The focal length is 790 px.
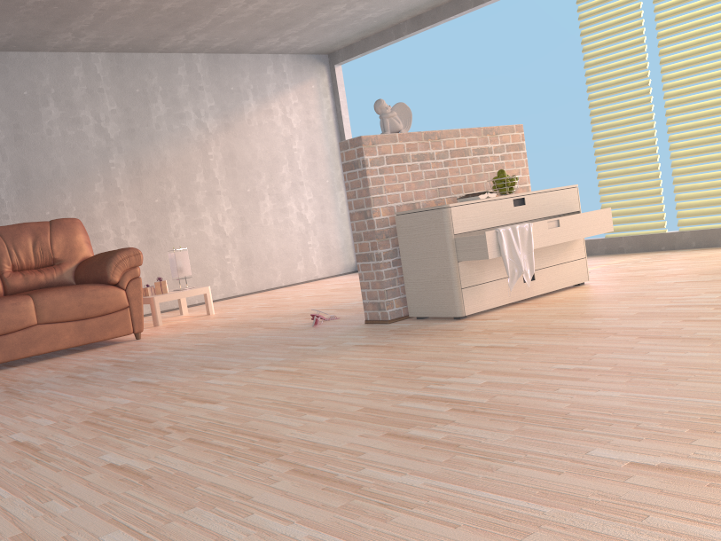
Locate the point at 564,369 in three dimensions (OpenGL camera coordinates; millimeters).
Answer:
(693, -337, -2701)

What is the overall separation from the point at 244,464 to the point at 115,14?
503 centimetres

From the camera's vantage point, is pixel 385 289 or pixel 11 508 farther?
pixel 385 289

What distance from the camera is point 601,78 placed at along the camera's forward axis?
6.46 metres

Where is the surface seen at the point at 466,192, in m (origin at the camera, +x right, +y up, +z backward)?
(0.65, 0.48, -4.89)

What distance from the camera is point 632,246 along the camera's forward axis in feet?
21.1

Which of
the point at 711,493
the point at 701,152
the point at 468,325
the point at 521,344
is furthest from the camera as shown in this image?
the point at 701,152

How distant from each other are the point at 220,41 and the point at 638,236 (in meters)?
4.19

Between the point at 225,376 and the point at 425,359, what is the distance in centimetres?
93

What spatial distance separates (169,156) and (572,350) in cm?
551

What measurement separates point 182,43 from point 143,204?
155 cm

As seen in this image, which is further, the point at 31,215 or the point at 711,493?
the point at 31,215

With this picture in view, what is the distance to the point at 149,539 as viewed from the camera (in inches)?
65.2

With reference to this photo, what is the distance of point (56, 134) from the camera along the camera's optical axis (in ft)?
22.7

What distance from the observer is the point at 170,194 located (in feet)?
24.9

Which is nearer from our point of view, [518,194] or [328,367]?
[328,367]

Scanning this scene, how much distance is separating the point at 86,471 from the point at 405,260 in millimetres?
2475

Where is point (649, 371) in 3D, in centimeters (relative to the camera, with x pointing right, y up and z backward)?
(91, -32, -251)

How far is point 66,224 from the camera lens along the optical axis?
19.6 ft

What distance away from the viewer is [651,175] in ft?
20.6

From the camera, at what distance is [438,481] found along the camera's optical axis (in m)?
1.77

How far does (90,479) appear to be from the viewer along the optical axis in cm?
218

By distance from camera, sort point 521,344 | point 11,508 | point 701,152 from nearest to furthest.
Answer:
1. point 11,508
2. point 521,344
3. point 701,152
